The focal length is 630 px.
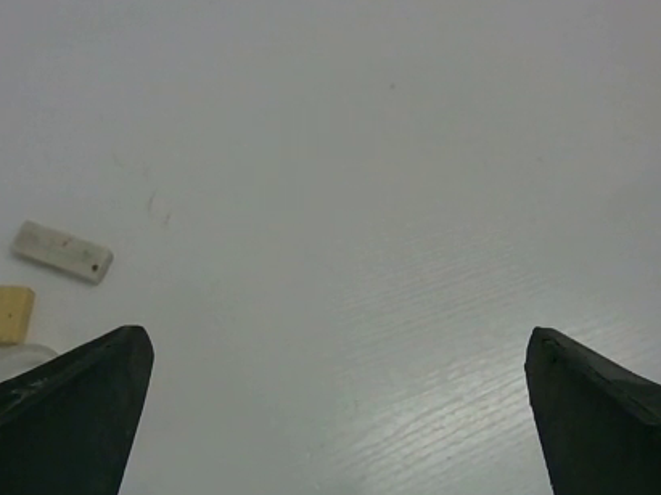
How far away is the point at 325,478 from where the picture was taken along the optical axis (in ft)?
1.091

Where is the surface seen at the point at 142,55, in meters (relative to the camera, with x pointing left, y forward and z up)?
(0.128, 0.438, 0.131)

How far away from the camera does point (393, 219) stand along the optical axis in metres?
0.397

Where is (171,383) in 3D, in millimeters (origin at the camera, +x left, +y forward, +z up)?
(88, 349, -75)

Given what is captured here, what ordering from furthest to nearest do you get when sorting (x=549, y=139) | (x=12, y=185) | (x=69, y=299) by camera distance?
1. (x=549, y=139)
2. (x=12, y=185)
3. (x=69, y=299)

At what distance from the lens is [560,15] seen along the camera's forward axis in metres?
0.474

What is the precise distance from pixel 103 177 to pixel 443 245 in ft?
0.707

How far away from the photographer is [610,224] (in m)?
0.403

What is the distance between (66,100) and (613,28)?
39.7 cm

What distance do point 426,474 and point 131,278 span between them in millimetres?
202

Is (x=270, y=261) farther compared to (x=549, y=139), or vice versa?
(x=549, y=139)

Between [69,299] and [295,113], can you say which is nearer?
[69,299]

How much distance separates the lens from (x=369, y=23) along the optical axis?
460 millimetres

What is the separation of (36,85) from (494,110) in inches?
12.10

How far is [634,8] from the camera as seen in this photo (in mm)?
482

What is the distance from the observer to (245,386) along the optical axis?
0.350 m

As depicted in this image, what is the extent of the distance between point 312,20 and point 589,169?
0.222m

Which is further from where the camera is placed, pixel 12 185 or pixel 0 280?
pixel 12 185

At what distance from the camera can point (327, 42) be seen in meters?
0.451

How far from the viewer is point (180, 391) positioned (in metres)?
0.348

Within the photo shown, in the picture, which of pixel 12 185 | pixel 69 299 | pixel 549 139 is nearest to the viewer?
pixel 69 299

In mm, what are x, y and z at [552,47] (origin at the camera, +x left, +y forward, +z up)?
(-164, 461, 148)

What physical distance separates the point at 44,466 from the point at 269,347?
25.8 cm
